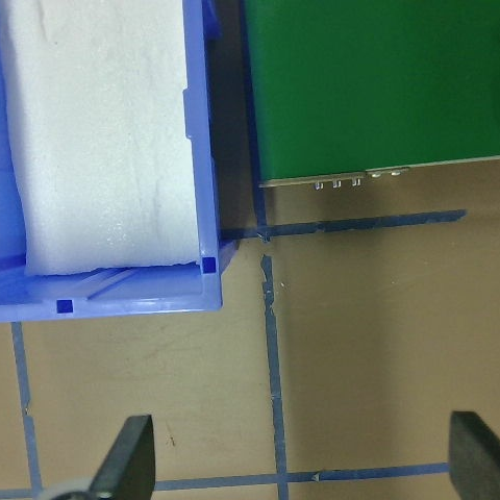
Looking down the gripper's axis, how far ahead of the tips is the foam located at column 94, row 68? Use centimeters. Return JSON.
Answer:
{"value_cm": 26.0}
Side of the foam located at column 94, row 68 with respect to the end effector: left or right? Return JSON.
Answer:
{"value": "left"}
